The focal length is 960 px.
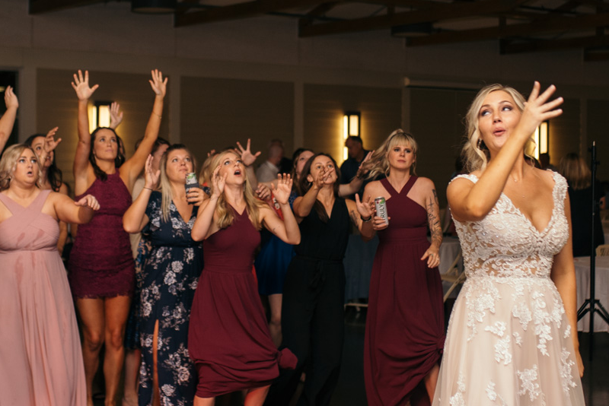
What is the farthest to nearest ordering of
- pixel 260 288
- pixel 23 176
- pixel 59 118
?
pixel 59 118
pixel 260 288
pixel 23 176

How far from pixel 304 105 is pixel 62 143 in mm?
3859

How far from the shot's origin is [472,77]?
16.5 meters

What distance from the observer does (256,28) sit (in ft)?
46.0

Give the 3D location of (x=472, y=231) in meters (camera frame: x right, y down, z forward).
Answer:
(0.53, 0.09, 3.13)

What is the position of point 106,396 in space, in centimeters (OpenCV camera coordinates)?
(-115, 112, 556)

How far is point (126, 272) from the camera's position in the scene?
5343 mm

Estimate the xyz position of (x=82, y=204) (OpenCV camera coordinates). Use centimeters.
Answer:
(-114, 1, 490)

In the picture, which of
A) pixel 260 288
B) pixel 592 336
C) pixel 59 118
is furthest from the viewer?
pixel 59 118

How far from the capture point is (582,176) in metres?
8.04

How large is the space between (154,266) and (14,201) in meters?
0.79

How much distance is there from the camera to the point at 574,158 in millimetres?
8200

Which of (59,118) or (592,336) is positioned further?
(59,118)

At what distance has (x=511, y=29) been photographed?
13459 millimetres

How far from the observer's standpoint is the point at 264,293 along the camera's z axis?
5.79 metres

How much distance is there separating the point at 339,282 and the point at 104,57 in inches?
326

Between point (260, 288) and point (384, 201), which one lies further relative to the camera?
point (260, 288)

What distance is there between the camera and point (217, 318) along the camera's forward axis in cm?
472

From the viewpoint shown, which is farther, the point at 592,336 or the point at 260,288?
the point at 592,336

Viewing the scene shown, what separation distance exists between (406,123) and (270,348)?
36.5 feet

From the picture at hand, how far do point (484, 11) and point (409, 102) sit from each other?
448 cm

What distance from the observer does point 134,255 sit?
19.9 ft

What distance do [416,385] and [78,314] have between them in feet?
7.19
